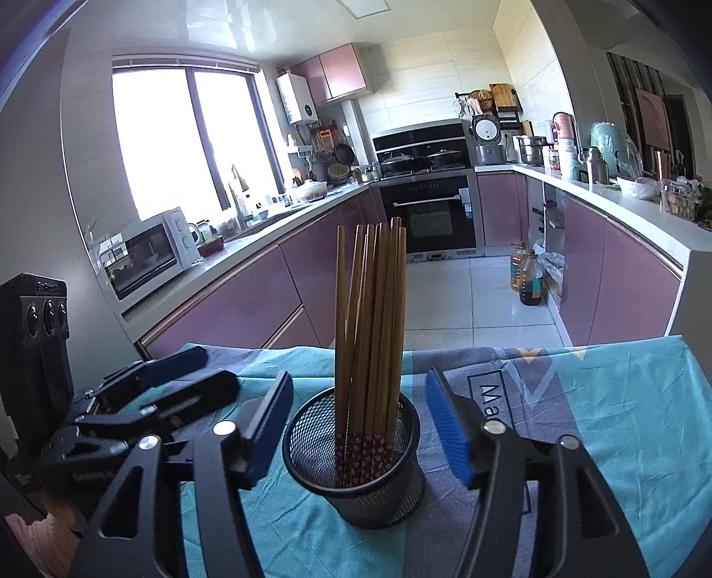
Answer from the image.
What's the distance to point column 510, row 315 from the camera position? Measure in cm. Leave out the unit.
142.1
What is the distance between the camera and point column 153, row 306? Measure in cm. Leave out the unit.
59.4
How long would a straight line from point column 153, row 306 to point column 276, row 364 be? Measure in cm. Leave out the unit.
51.3
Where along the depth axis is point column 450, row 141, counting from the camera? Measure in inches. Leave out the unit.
77.6
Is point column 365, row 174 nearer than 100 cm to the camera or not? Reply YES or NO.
NO
